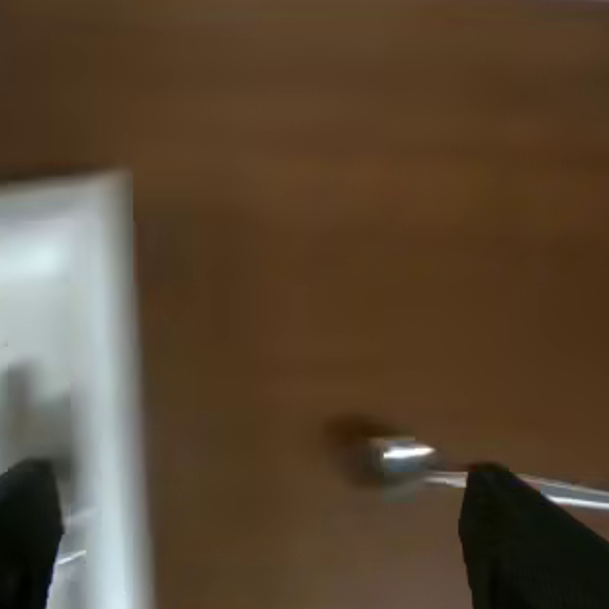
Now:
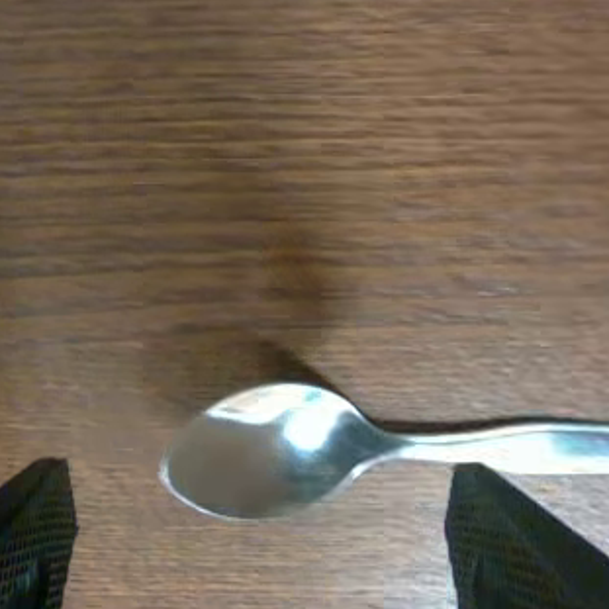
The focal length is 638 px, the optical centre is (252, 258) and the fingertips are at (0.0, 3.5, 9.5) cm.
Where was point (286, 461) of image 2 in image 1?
[383, 468]
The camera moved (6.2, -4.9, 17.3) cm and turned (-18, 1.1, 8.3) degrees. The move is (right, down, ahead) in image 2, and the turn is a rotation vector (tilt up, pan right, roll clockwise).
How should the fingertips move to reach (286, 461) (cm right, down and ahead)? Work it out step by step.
Match in image 1: (383, 468)
Lens distortion: small
With the camera's turn undone = (383, 468) rotated by (18, -1.1, -8.3) degrees = (378, 242)
Shift in y = 242 − 461 = -219 px
Pixels from centre = 242 − 258 = -16 px
Depth = (focal length × move down − pixels from centre × move ahead) ÷ shift = (638 × (-4.9) − (-16) × 17.3) ÷ (-219) = (-3126.2 − (-276.8)) ÷ (-219) = -2849.4 ÷ (-219) = 13.0 cm
Right of the camera = (x − centre x) × depth ÷ focal length = (286 − 252) × 13.0 ÷ 638 = 0.7 cm
Down from the camera = (y − centre y) × depth ÷ focal length = (461 − 258) × 13.0 ÷ 638 = 4.1 cm
From the fingertips = (right, down, depth) − fingertips = (0.7, 4.1, 13.0) − (0.0, 3.5, 9.5) = (0.7, 0.6, 3.5) cm
Would the fingertips close on that exact spot? no
